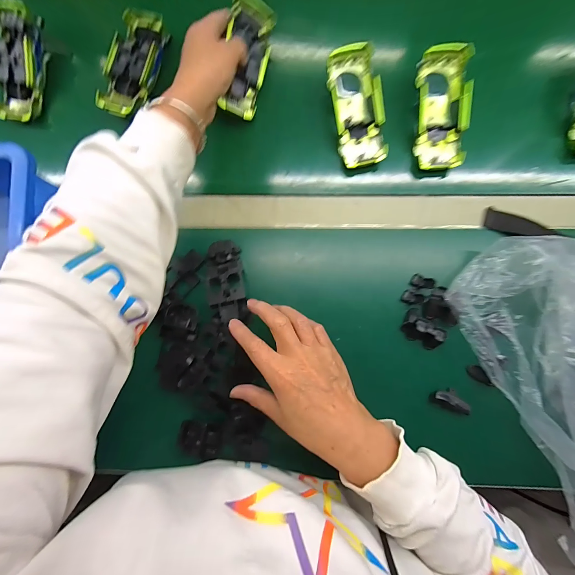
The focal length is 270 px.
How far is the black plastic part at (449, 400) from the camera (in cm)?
31.6
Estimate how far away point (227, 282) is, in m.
0.316
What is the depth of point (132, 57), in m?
0.344
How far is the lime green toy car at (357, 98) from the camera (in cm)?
34.6
